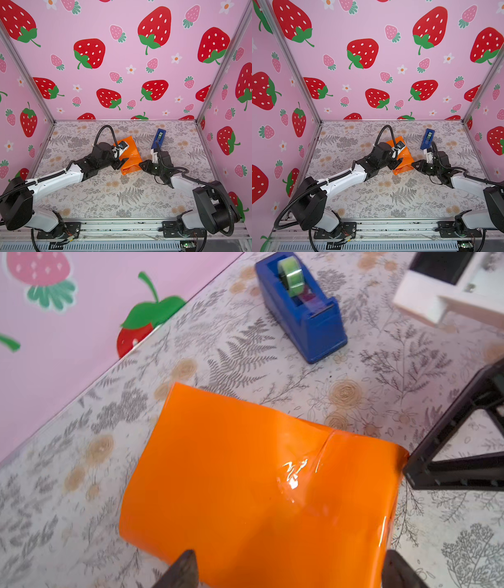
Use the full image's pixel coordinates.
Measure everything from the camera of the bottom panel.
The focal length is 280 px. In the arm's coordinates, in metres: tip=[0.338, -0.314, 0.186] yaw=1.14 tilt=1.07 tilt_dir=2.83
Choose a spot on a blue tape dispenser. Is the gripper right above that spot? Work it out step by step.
Blue tape dispenser: pixel (300, 303)
Going straight down, the gripper lands at: (324, 585)
Offset right in the picture: about -0.008 m
Offset up in the picture: about 0.286 m
Picture right, in the arm's axes = (cos(yaw), sin(yaw)) = (cos(1.14), sin(1.14)) = (0.418, 0.909)
Picture up, in the arm's axes = (-sin(yaw), cos(yaw)) = (-0.909, 0.418)
Move = offset right * picture right + offset up * picture up = -0.008 * (0.418, 0.909) + 0.286 * (-0.909, 0.418) = (-0.263, 0.112) m
Target = tip + move = (0.338, -0.314) + (-0.263, 0.112) = (0.075, -0.202) m
Distance to move = sqrt((-0.263)^2 + 0.112^2) = 0.286 m
Lined up (within 0.02 m)? 0.286 >= 0.02, so no
